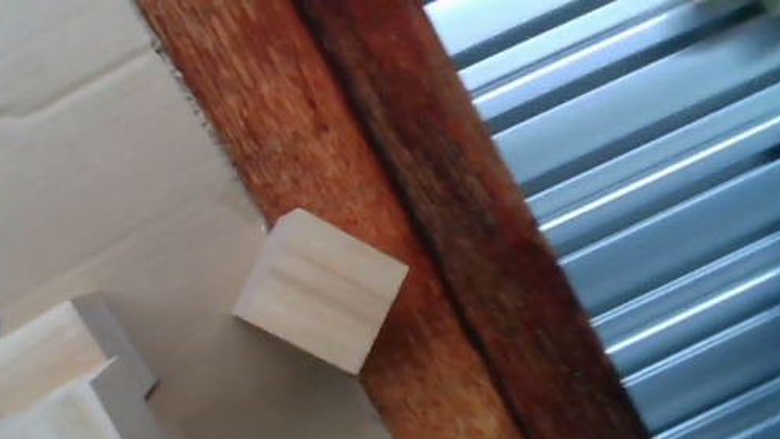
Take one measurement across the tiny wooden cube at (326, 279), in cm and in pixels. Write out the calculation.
True span: about 5.6 cm
Edges: (294, 344), (348, 236)
Span in pixels = sqrt((348 - 294)^2 + (344 - 236)^2) = 121 px
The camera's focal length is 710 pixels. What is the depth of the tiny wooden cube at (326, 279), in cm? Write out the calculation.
Depth = focal length * true span / span in pixels = 710 * 5.6 / 121 = 32.9 cm
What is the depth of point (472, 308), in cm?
40.0
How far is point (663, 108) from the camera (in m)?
0.40
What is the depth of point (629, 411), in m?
0.41
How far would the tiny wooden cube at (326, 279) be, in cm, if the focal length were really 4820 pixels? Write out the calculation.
Depth = focal length * true span / span in pixels = 4820 * 5.6 / 121 = 223.1 cm
